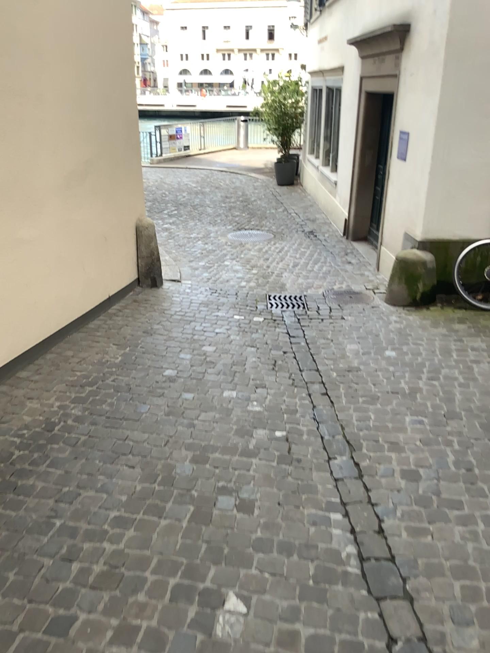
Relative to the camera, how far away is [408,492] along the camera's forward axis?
2.48 meters

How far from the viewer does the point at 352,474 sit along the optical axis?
263cm

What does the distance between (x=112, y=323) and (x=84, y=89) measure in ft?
5.98

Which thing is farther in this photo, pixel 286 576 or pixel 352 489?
pixel 352 489

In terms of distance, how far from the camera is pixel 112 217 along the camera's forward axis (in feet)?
15.7

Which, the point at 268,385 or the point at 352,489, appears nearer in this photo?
the point at 352,489

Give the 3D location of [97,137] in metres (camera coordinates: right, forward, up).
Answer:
(-1.19, 4.38, 1.47)

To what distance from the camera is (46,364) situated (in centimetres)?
366

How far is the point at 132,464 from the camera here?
2.64 meters

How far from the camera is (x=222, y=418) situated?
3111 mm

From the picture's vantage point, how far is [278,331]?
14.7 ft

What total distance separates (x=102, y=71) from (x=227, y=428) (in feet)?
10.3

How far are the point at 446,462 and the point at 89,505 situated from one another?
1.71 m

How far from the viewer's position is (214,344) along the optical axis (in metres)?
4.15

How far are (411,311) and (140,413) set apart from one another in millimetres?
2890

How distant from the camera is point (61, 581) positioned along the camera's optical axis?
1.92 m

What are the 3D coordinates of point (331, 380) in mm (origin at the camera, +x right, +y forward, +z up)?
(589, 3641, -408)

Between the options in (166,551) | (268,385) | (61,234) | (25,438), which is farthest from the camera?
(61,234)

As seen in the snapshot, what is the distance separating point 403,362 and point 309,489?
1683mm

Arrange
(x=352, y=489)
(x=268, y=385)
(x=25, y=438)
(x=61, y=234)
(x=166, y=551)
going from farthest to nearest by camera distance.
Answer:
(x=61, y=234) > (x=268, y=385) > (x=25, y=438) > (x=352, y=489) > (x=166, y=551)

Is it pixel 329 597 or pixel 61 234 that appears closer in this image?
pixel 329 597

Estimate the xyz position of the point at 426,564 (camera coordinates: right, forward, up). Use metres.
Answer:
(0.69, 2.07, -0.93)

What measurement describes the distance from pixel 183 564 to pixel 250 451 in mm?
846
